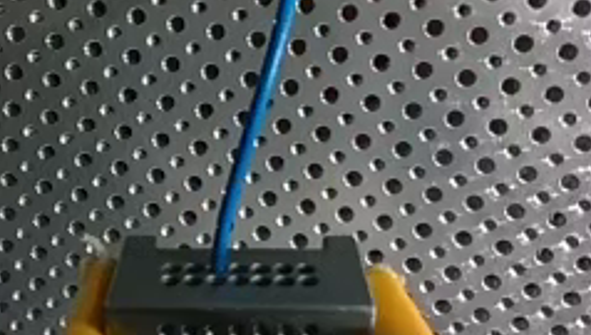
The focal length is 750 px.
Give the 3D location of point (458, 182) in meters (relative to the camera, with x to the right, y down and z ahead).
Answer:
(0.081, 0.008, 0.382)

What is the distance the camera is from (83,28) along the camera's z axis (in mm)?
363

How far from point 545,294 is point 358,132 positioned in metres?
0.128

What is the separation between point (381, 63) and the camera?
367mm

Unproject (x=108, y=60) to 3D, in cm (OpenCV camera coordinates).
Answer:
(-9.3, -5.3, 36.7)

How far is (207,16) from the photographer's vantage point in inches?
14.08

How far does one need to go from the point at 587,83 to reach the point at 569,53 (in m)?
0.016

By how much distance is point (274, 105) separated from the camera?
1.215ft

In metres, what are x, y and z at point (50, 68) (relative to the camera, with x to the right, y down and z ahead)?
(-0.124, -0.050, 0.370)

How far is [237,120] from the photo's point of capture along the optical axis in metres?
0.376

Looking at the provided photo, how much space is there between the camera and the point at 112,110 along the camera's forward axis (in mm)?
377

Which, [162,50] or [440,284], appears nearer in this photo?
[162,50]

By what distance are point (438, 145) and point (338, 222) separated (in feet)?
0.207

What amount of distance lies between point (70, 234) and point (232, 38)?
142mm

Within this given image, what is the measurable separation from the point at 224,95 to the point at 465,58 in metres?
0.116

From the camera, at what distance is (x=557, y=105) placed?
36.3 centimetres

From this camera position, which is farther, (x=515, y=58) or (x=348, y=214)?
(x=348, y=214)

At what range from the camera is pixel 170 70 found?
370 millimetres

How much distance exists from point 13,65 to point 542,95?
0.850ft

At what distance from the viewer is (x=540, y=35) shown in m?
0.353
